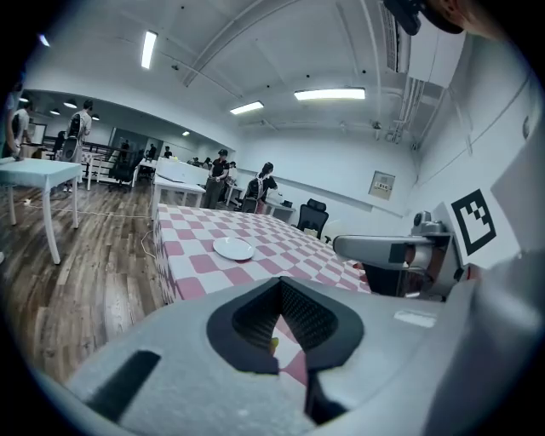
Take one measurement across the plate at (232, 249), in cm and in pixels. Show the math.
Actual size ~ 15.2 cm
Edges: (212, 243), (253, 253)
Apparent size = sqrt((253 - 212)**2 + (253 - 243)**2) = 42 px
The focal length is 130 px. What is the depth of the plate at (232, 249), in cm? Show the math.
Distance = focal length * actual size / apparent size = 130 * 15.2 / 42 = 47.0 cm
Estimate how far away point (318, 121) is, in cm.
276.3
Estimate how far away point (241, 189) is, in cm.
430.1
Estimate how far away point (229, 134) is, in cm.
426.0
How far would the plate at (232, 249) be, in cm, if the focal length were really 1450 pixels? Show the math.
Distance = focal length * actual size / apparent size = 1450 * 15.2 / 42 = 524.8 cm
